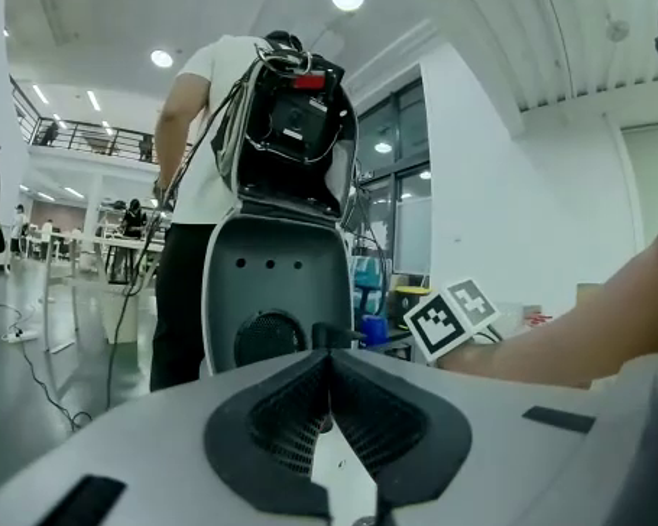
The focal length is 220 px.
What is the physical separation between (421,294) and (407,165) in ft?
7.203

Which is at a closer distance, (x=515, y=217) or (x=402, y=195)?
(x=515, y=217)

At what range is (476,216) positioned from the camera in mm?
2297

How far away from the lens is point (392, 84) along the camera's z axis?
11.181 feet

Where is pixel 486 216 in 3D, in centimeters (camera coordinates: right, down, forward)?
(184.6, -51.8, 220.4)

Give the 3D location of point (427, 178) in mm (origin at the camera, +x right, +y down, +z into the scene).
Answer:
(1593, -1341, 3188)

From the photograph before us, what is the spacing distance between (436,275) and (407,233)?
1005 mm

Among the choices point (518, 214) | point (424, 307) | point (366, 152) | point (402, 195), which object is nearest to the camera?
point (424, 307)

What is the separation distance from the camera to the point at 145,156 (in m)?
4.058

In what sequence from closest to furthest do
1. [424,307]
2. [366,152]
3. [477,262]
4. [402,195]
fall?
1. [424,307]
2. [477,262]
3. [402,195]
4. [366,152]

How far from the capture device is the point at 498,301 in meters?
2.095

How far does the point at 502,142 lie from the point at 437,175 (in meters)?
0.940

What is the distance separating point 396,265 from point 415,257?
378mm

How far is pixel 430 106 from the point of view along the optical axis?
2685 mm

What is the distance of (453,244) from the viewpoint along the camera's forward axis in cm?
253.0

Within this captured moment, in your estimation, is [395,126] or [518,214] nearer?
[518,214]

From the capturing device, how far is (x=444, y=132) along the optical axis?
2.541 meters

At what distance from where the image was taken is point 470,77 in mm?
2120

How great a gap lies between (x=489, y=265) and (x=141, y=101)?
8.122 metres

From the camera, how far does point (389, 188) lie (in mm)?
3693

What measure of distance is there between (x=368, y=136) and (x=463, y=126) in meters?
2.415

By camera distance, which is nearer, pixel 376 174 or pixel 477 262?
pixel 477 262

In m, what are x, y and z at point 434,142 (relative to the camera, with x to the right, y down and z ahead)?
(1.529, -1.705, 2.680)
